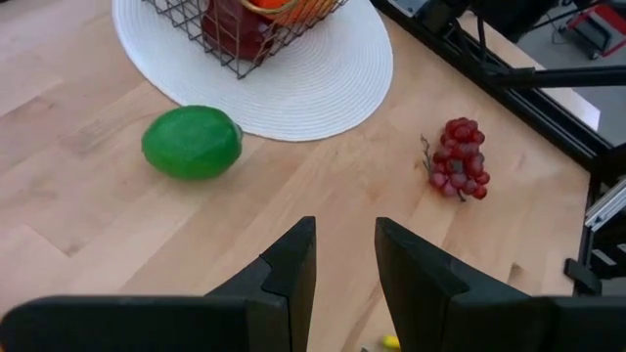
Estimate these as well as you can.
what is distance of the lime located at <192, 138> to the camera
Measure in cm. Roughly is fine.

27

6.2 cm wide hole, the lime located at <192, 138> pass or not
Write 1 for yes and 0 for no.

0

